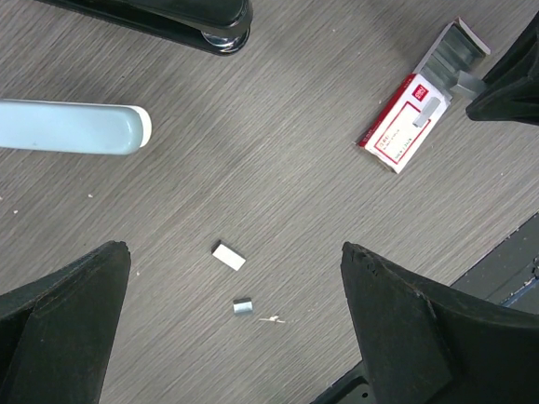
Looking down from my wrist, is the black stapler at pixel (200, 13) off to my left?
Yes
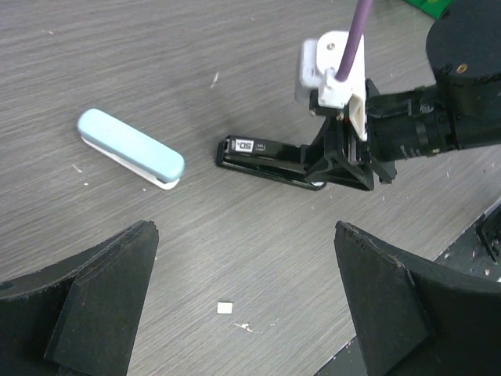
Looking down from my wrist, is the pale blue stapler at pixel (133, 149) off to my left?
Yes
